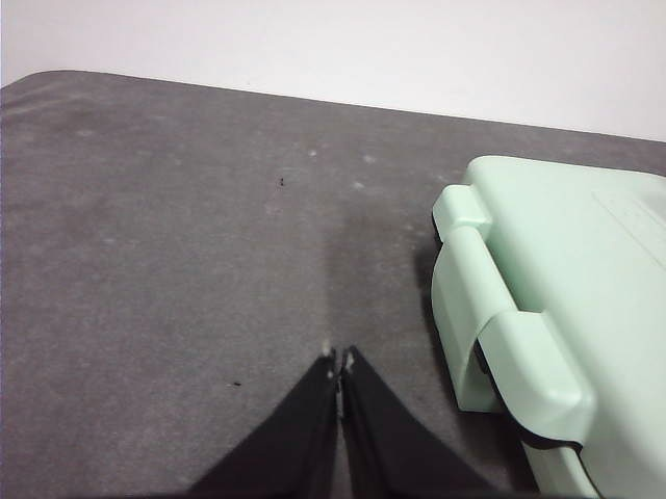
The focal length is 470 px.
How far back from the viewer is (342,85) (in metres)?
0.689

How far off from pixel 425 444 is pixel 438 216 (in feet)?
0.781

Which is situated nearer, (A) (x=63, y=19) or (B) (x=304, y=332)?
(B) (x=304, y=332)

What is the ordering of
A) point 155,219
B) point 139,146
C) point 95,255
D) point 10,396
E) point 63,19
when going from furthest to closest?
point 63,19 > point 139,146 > point 155,219 > point 95,255 > point 10,396

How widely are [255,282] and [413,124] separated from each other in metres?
0.417

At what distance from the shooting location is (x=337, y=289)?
1.086 feet

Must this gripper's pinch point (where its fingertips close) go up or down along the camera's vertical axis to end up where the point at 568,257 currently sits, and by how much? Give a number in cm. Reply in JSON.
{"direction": "up", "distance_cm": 2.6}

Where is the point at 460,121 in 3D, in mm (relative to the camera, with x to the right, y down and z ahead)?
(175, -189, 693)

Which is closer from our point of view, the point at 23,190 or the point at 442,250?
the point at 442,250

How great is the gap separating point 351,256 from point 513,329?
0.591ft

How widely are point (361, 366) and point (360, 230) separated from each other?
0.298 m

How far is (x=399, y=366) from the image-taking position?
0.278 m

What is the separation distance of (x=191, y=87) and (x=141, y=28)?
9.9 cm

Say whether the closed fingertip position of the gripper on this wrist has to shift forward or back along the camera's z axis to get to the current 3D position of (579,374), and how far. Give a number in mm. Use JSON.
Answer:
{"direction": "forward", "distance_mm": 59}

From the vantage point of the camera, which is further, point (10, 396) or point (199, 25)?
point (199, 25)

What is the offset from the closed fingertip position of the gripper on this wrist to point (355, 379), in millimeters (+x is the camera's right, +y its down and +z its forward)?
(2, -2, -24)

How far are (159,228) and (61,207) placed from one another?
0.263 ft

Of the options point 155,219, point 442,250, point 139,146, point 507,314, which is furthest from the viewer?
point 139,146

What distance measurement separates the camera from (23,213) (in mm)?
357

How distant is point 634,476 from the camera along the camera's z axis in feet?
0.511

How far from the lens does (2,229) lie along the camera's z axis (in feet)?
1.108

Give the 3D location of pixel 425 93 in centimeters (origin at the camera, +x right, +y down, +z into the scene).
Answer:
(12.4, -23.2, 69.8)

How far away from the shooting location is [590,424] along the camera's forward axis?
0.575ft

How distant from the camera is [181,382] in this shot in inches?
9.87

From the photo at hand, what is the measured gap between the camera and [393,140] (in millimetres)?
590

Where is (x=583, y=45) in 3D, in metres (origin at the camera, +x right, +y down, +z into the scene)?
(0.340, -0.288, 0.666)

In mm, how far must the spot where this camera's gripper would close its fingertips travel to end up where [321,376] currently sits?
23
